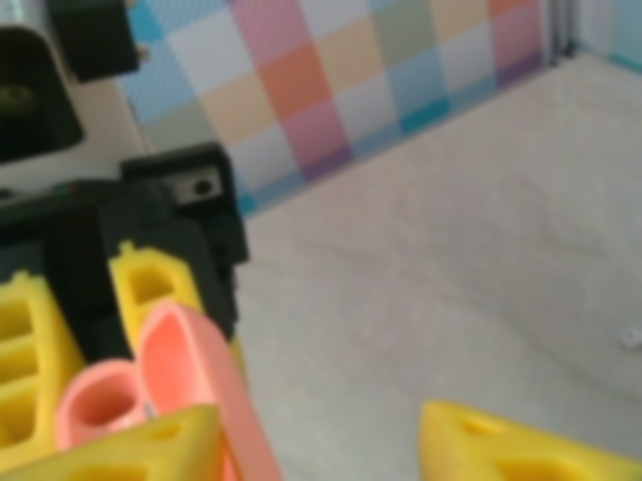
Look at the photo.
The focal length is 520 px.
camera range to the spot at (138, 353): 11.6 cm.
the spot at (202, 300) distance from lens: 13.1 cm.
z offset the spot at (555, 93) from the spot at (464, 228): 12.4 cm.
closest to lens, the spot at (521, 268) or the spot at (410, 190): The spot at (521, 268).
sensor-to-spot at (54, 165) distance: 15.2 cm.
